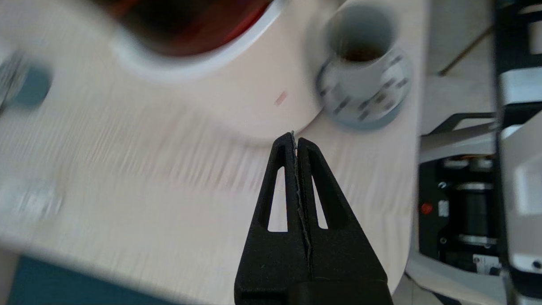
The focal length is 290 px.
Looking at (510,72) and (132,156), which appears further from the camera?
(132,156)

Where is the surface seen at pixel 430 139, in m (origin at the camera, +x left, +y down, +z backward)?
(-0.479, -0.038, -0.870)

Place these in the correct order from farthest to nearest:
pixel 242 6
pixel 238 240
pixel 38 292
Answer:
pixel 38 292 > pixel 238 240 > pixel 242 6

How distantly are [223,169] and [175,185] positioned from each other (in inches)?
3.81

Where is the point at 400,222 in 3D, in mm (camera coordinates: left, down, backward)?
(-174, 95, -388)

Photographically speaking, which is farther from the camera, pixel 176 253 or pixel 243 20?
pixel 176 253

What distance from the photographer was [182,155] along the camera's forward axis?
20.61 inches

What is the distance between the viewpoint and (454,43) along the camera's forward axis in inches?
43.97

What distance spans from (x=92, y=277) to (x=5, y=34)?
76.4 centimetres

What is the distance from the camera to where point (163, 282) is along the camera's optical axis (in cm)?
47.3

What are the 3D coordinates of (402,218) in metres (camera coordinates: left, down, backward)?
(-0.177, 0.089, -0.389)

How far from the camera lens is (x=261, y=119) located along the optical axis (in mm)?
370

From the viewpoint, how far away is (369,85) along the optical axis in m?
0.345

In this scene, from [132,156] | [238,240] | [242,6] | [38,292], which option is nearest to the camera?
[242,6]

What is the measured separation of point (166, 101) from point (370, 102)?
382 millimetres

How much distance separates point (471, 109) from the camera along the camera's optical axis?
1.048 meters

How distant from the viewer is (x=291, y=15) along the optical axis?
0.273 meters

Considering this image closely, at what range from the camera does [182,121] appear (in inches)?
21.35

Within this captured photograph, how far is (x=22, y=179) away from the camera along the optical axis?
25.28 inches

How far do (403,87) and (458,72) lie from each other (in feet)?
2.988

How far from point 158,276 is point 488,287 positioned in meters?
0.791

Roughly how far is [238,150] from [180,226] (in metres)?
0.165
